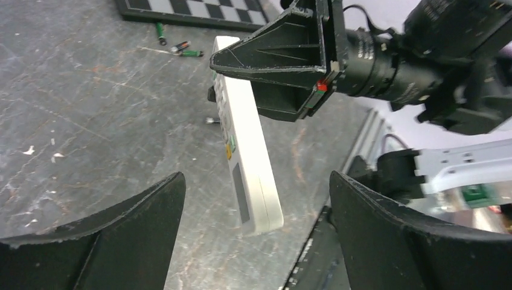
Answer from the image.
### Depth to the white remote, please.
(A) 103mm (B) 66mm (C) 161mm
(C) 161mm

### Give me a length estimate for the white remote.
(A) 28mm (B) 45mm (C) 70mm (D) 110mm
(D) 110mm

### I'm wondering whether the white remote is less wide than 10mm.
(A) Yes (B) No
(B) No

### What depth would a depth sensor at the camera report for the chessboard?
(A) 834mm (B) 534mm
(B) 534mm

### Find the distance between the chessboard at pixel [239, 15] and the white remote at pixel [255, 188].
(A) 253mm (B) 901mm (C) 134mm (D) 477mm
(D) 477mm

